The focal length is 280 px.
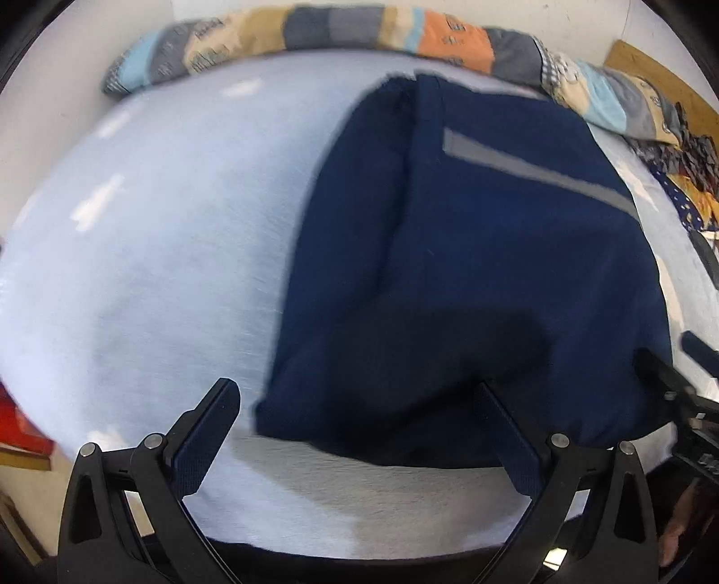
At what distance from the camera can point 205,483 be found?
11.9 cm

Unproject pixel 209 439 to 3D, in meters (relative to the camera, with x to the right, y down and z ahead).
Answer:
(-0.052, 0.048, 0.078)

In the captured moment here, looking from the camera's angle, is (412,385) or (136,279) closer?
(412,385)

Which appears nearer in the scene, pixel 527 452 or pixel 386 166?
pixel 527 452

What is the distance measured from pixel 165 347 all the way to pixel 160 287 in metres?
0.048

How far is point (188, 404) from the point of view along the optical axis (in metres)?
0.136

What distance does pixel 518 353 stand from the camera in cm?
10.6

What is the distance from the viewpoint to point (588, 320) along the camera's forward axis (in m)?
0.109

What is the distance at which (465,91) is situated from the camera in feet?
0.614

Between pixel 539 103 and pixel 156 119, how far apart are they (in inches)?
22.71

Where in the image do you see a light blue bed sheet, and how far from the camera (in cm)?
(171, 252), 18.0 cm

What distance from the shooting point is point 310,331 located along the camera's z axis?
110 millimetres

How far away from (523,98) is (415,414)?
0.307 m

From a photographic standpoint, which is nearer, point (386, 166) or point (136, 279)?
point (386, 166)

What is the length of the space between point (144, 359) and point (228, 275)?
0.282ft

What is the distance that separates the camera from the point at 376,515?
11.8 centimetres

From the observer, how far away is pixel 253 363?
14.8cm

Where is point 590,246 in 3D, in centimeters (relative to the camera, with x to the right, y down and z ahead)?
(15.0, -3.5, 13.0)
